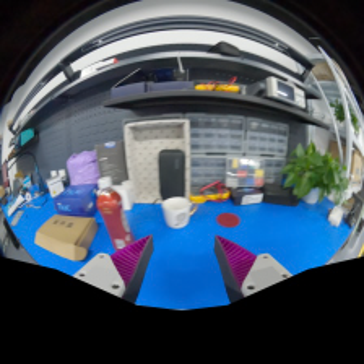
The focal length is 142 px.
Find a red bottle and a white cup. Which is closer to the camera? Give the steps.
Red bottle: pixel (111, 213), depth ≈ 29.6 cm
White cup: pixel (178, 212), depth ≈ 42.6 cm
Compare the depths: 29.6 < 42.6
Closer: red bottle
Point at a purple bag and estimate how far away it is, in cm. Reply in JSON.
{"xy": [82, 168], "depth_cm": 57.2}
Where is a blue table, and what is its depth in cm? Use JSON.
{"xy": [195, 260], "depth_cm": 33.6}
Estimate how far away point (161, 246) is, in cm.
39.1
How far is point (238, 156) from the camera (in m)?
0.61
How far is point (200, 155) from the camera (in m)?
0.64
